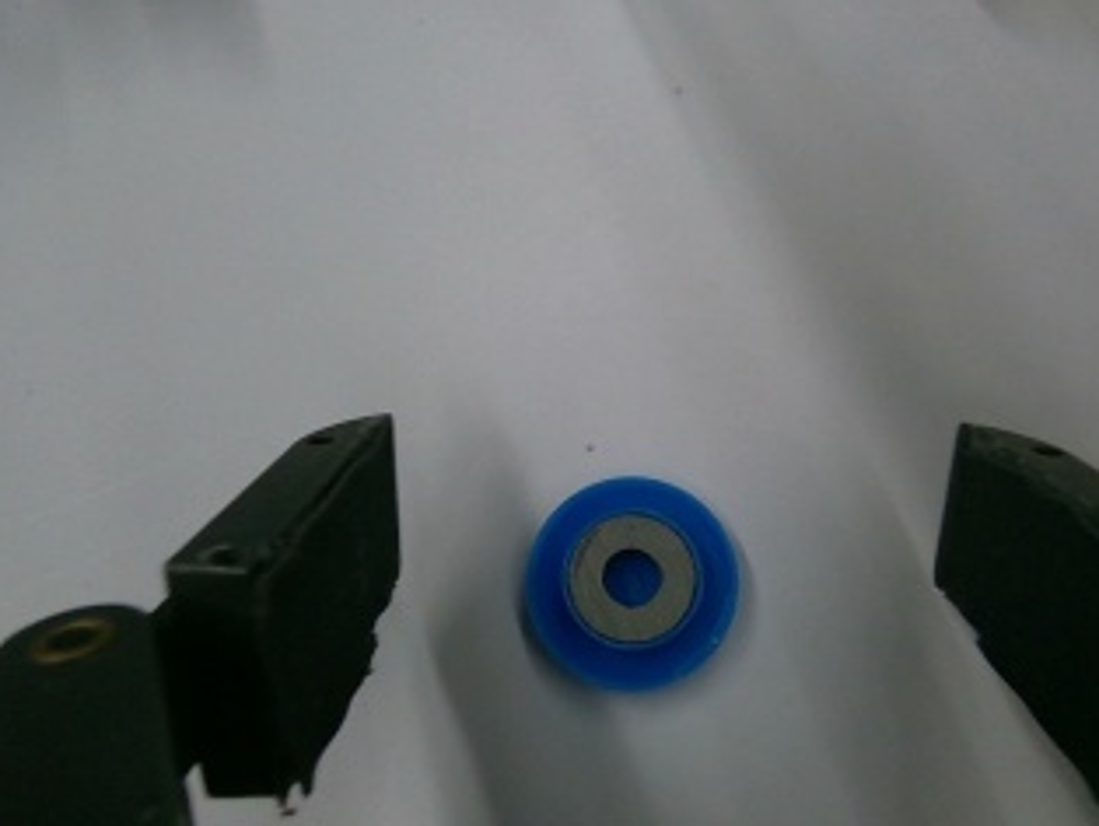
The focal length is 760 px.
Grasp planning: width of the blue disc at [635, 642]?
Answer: roughly 0.029 m
